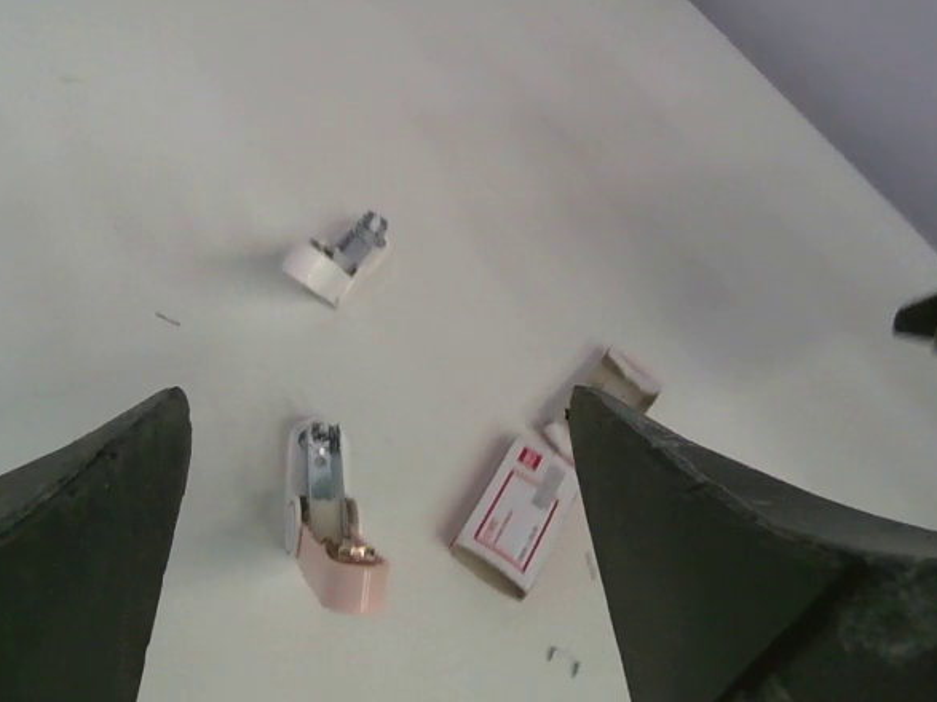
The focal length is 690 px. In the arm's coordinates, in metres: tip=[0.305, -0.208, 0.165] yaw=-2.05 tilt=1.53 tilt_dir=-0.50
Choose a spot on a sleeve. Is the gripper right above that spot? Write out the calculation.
Sleeve: at (519, 512)
Going straight down, the gripper lands at: (262, 603)
Offset right in the picture ≈ 0.108 m
Offset up in the picture ≈ 0.042 m
Picture right, in the arm's axes = (cos(yaw), sin(yaw)) = (cos(-2.05), sin(-2.05)) = (-0.461, -0.887)
Picture up, in the arm's axes = (-sin(yaw), cos(yaw)) = (0.887, -0.461)
Move = offset right × picture right + offset up × picture up = 0.108 × (-0.461, -0.887) + 0.042 × (0.887, -0.461) = (-0.013, -0.115) m
New position = tip + move = (0.305, -0.208) + (-0.013, -0.115) = (0.292, -0.323) m
Distance to move = √((-0.013)² + (-0.115)²) = 0.116 m
Lined up (within 0.02 m)? 0.116 ≥ 0.02, so no
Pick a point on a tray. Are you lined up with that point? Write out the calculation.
Tray: at (621, 375)
Going straight down, the gripper lands at: (262, 603)
Offset right in the picture ≈ 0.188 m
Offset up in the picture ≈ 0.135 m
Picture right, in the arm's axes = (cos(yaw), sin(yaw)) = (cos(-2.05), sin(-2.05)) = (-0.461, -0.887)
Picture up, in the arm's axes = (-sin(yaw), cos(yaw)) = (0.887, -0.461)
Move = offset right × picture right + offset up × picture up = 0.188 × (-0.461, -0.887) + 0.135 × (0.887, -0.461) = (0.033, -0.229) m
New position = tip + move = (0.305, -0.208) + (0.033, -0.229) = (0.338, -0.437) m
Distance to move = √(0.033² + (-0.229)²) = 0.231 m
Lined up (within 0.02 m)? 0.231 ≥ 0.02, so no
